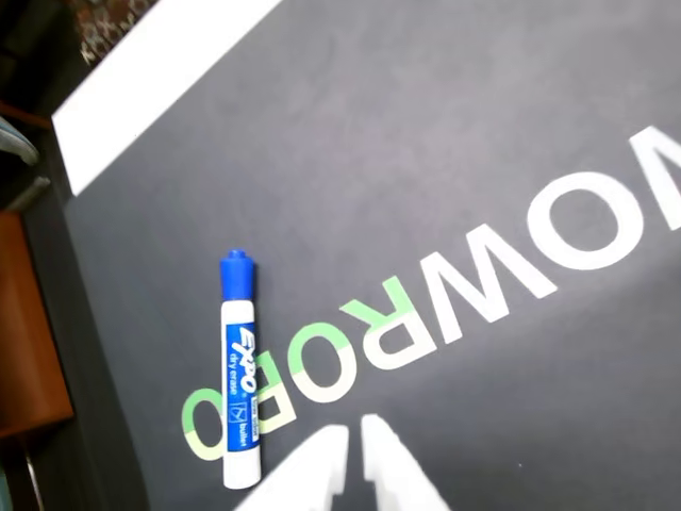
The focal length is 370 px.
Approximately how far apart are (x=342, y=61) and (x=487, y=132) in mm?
88

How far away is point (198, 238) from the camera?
230 millimetres

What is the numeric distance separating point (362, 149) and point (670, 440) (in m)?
0.18

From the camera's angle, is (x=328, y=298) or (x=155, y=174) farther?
(x=155, y=174)

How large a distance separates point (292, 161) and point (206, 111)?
0.07 m

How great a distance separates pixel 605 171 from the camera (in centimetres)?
14.8

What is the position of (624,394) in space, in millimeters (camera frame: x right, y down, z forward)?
(109, 51, 140)

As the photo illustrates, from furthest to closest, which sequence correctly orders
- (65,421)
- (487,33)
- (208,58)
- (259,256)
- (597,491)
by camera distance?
(65,421) → (208,58) → (259,256) → (487,33) → (597,491)

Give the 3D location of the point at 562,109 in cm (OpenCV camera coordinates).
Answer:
(9.4, -6.4, 15.6)

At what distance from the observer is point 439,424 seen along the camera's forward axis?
0.543 ft

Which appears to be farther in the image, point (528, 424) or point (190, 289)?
point (190, 289)

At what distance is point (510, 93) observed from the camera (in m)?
0.17

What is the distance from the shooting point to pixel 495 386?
15.8cm

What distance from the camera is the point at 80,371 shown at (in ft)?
4.23

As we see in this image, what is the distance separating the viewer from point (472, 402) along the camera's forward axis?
6.33 inches

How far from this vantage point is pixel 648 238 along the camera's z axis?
0.462 ft

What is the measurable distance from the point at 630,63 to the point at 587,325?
0.352ft

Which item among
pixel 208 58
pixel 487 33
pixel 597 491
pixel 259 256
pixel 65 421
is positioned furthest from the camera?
pixel 65 421

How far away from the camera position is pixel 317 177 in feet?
0.66

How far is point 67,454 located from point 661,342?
1676 millimetres

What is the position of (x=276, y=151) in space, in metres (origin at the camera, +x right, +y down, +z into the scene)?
(-0.036, -0.062, 0.212)

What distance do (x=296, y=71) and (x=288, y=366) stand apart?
16.4 centimetres
